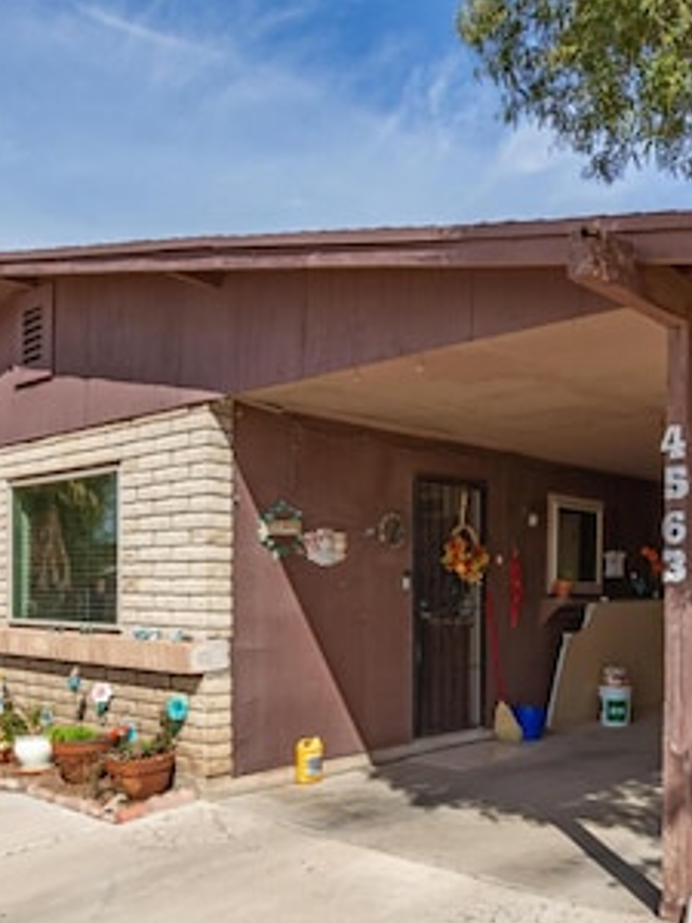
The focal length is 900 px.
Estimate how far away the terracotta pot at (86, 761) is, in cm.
579.3
